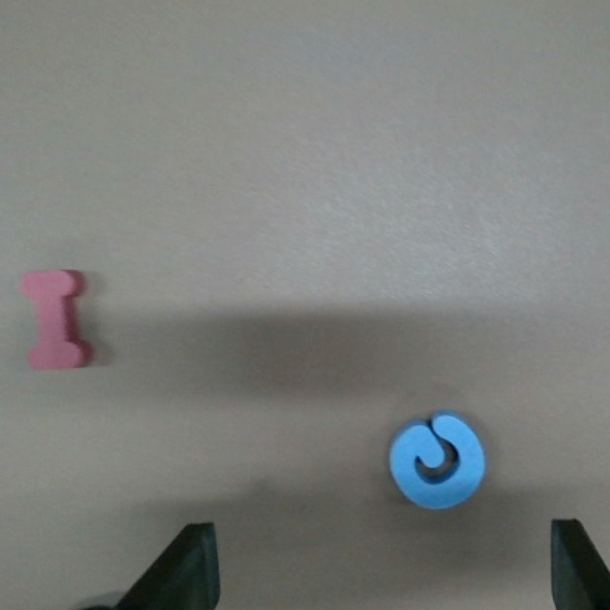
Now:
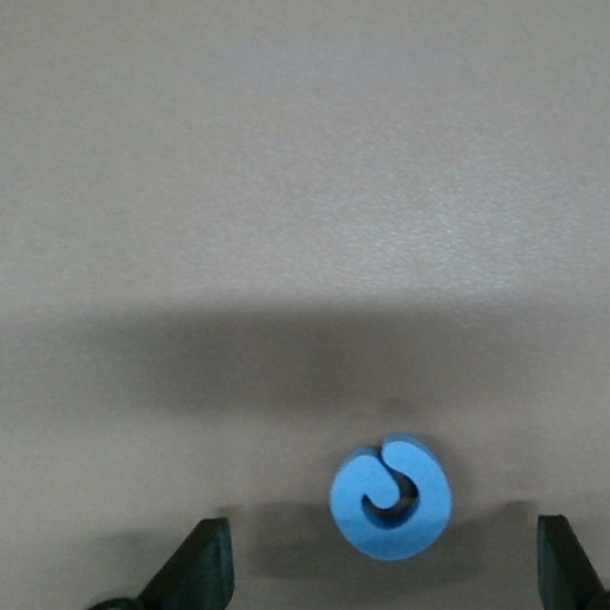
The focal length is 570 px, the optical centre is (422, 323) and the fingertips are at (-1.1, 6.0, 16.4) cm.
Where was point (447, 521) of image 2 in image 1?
[481, 480]
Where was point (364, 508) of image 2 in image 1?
[416, 466]
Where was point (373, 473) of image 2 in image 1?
[425, 439]
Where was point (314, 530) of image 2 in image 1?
[372, 483]
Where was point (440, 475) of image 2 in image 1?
[477, 444]
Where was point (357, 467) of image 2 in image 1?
[412, 434]
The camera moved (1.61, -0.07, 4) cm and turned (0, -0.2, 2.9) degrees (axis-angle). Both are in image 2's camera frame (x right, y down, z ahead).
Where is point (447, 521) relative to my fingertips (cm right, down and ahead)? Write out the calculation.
Match in image 1: (481, 480)
Lens distortion: small
Corrected for the turn = (481, 480) rotated by (0, 0.2, -2.9) degrees = (491, 477)
Parallax in x = 491 - 447 = 44 px
Pixels from centre = 491 - 422 = 69 px
Depth = (focal length × move right - pixels from centre × move ahead) / parallax = (570 × 1.61 - 69 × 4) / 44 = (917.7 - 276) / 44 = 641.7 / 44 = 14.6 cm
Right of the camera = (x - centre x) × depth / focal length = (447 - 422) × 14.6 / 570 = 0.6 cm
Down from the camera = (y - centre y) × depth / focal length = (521 - 323) × 14.6 / 570 = 5.1 cm
From the fingertips = (right, down, depth) - fingertips = (0.6, 5.1, 14.6) - (-1.1, 6.0, 16.4) = (1.7, -0.9, -1.8) cm
Is that point where the fingertips would close? maybe
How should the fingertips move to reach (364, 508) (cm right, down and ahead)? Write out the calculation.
Match in image 1: (416, 466)
Lens distortion: small
Corrected for the turn = (416, 466) rotated by (0, 0.2, -2.9) degrees = (425, 466)
Parallax in x = 425 - 364 = 61 px
Pixels from centre = 425 - 422 = 3 px
Depth = (focal length × move right - pixels from centre × move ahead) / parallax = (570 × 1.61 - 3 × 4) / 61 = (917.7 - 12) / 61 = 905.7 / 61 = 14.8 cm
Right of the camera = (x - centre x) × depth / focal length = (364 - 422) × 14.8 / 570 = -1.5 cm
Down from the camera = (y - centre y) × depth / focal length = (508 - 323) × 14.8 / 570 = 4.8 cm
From the fingertips = (right, down, depth) - fingertips = (-1.5, 4.8, 14.8) - (-1.1, 6.0, 16.4) = (-0.4, -1.2, -1.6) cm
Is that point where the fingertips would close? maybe
